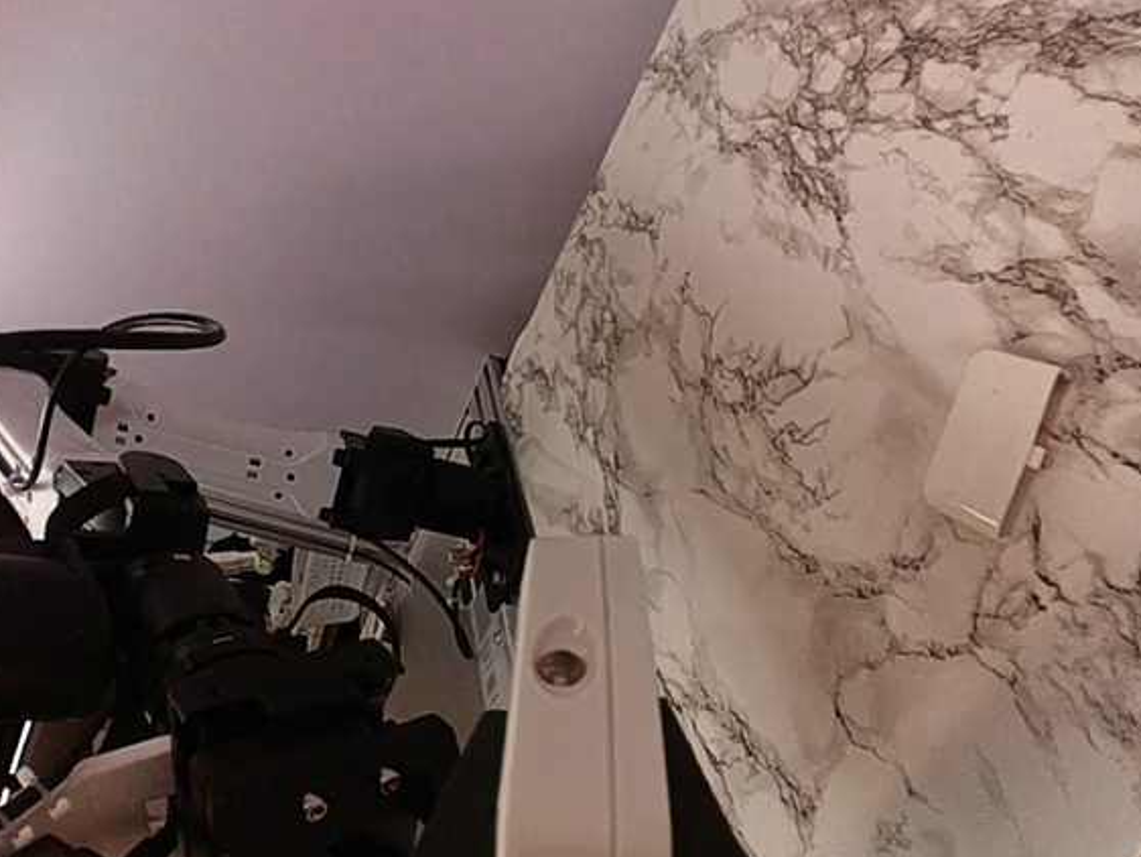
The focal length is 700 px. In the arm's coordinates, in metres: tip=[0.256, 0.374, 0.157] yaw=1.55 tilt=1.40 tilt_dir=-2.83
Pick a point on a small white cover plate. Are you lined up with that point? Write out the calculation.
Small white cover plate: pixel (993, 441)
Where the gripper would land if lowered vertically: (1041, 727)
Offset right in the picture ≈ 0.020 m, ignoring height (the point only appears left of the landing spot because of the viewpoint)
Offset up in the picture ≈ 0.083 m
Picture right, in the arm's axes = (cos(yaw), sin(yaw)) = (cos(1.55), sin(1.55)) = (0.021, 1.000)
Picture up, in the arm's axes = (-sin(yaw), cos(yaw)) = (-1.000, 0.021)
Move = offset right × picture right + offset up × picture up = 0.020 × (0.021, 1.000) + 0.083 × (-1.000, 0.021) = (-0.083, 0.022) m
Goal = tip + move = (0.256, 0.374) + (-0.083, 0.022) = (0.173, 0.396) m
Distance to move = √((-0.083)² + 0.022²) = 0.086 m
Lined up (within 0.02 m)? 0.086 ≥ 0.02, so no
